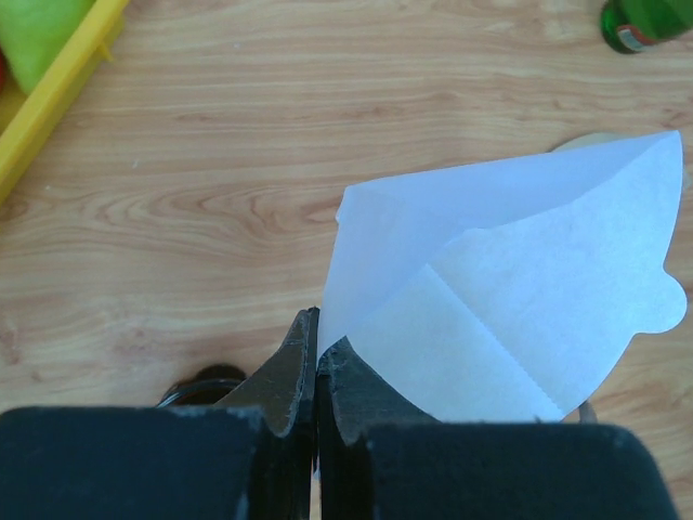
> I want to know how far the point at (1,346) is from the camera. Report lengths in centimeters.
32 cm from the camera.
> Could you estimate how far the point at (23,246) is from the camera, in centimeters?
Looks like 33 cm.
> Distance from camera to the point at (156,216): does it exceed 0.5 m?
No
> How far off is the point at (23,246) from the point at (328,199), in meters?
Looks like 0.23 m.
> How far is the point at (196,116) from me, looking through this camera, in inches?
The camera is 14 in from the point at (196,116).
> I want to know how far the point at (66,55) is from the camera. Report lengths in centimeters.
Its depth is about 29 cm.
